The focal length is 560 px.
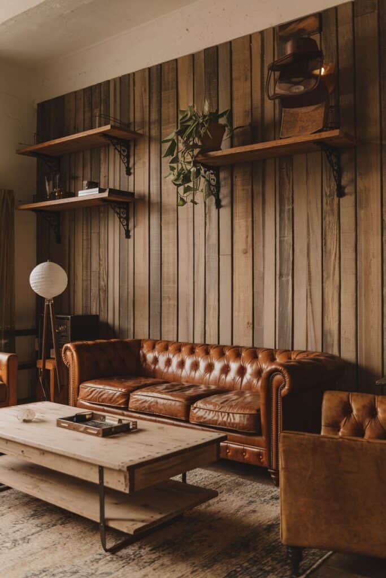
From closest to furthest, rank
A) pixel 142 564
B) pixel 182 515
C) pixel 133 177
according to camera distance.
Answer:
1. pixel 142 564
2. pixel 182 515
3. pixel 133 177

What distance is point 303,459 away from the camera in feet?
6.88

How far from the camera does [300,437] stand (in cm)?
211

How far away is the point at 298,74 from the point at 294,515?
2.95m

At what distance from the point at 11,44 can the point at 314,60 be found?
3.17 metres

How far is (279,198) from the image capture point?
13.9 ft

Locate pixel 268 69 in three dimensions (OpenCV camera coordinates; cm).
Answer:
(55, -162, 410)

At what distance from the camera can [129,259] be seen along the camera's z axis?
5.23m

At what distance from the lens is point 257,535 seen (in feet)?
8.45

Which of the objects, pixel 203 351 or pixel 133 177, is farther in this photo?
pixel 133 177

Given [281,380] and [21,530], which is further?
[281,380]

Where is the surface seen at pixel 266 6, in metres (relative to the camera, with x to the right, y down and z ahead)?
(0.57, -2.18, 4.29)

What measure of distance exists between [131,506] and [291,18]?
356 centimetres

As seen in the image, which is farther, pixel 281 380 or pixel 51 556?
pixel 281 380

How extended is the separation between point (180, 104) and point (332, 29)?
4.71 ft

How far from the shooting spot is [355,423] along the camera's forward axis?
256 centimetres

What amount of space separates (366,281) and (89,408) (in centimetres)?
227

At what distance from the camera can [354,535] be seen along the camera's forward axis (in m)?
2.03

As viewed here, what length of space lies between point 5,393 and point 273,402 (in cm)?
230

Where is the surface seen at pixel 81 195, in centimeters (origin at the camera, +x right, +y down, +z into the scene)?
(-103, -86, 512)

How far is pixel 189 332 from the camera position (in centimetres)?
475

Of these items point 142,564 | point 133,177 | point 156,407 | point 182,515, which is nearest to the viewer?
point 142,564

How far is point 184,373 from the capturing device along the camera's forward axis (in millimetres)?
4453
